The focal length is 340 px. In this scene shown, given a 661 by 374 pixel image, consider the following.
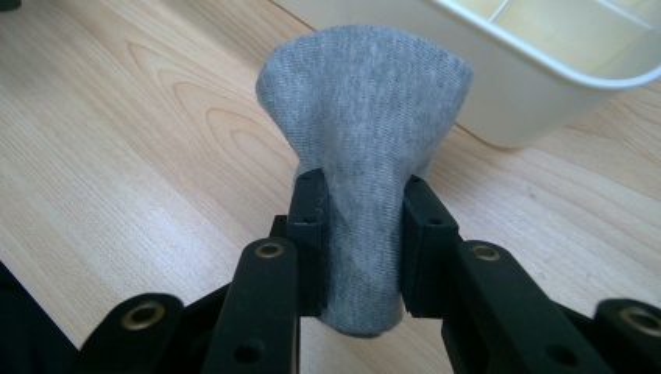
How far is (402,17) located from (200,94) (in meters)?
0.128

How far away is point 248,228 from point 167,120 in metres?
0.084

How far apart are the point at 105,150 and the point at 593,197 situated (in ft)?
0.899

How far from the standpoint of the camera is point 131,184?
194mm

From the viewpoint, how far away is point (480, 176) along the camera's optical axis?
0.599 feet

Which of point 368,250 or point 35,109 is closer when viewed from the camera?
point 368,250

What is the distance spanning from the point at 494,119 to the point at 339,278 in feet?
0.395

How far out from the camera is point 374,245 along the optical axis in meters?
0.079

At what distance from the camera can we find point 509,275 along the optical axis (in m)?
0.062

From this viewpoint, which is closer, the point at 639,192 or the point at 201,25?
the point at 639,192

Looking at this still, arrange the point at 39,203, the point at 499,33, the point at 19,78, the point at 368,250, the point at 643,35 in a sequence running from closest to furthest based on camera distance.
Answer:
1. the point at 368,250
2. the point at 499,33
3. the point at 643,35
4. the point at 39,203
5. the point at 19,78

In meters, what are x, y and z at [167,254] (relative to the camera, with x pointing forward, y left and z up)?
(0.183, 0.088, -0.037)

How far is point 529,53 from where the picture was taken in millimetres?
113

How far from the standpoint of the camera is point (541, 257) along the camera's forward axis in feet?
0.560

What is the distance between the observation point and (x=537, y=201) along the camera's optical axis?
0.177 meters

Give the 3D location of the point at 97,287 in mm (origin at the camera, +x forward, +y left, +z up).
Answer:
(181, 125, -54)

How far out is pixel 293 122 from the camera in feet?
0.292

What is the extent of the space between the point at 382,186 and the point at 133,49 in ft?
0.701

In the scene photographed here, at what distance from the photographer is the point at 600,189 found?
17.7cm

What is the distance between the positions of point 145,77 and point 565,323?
0.237 m

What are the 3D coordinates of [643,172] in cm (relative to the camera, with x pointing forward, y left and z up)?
(17.8, -16.5, 0.8)

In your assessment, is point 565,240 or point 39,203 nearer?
point 565,240

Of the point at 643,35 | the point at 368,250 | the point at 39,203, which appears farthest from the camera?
the point at 39,203
